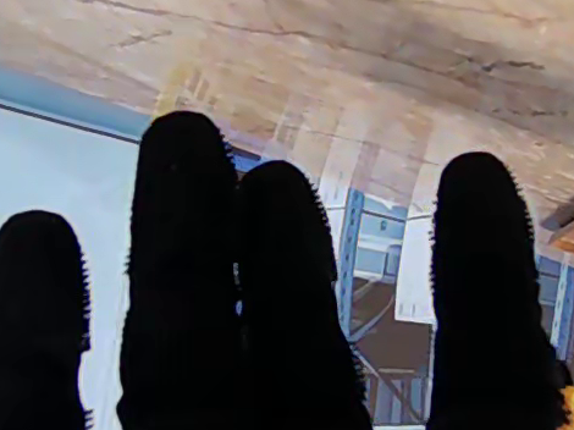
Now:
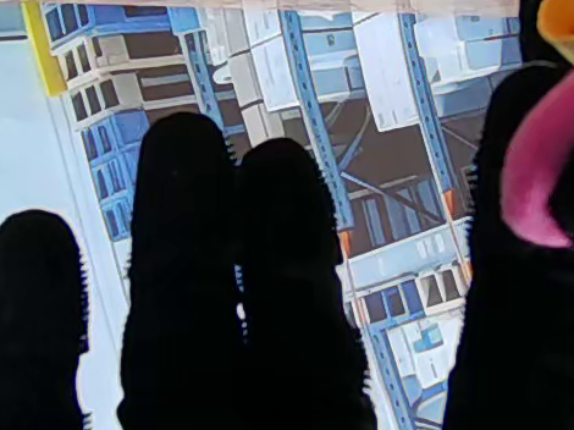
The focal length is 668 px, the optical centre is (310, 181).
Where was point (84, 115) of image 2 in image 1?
hidden
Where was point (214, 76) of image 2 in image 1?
hidden
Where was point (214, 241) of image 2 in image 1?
on the gripper
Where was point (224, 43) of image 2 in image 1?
hidden
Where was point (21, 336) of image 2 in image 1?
on the gripper
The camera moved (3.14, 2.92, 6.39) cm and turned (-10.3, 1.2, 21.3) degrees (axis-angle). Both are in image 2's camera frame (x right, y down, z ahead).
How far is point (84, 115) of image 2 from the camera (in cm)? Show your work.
In image 1: hidden, so can't triangulate
Depth by eye ~ 47.1 cm
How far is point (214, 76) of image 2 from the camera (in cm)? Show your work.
In image 1: hidden, so can't triangulate
Depth by eye ~ 53.9 cm
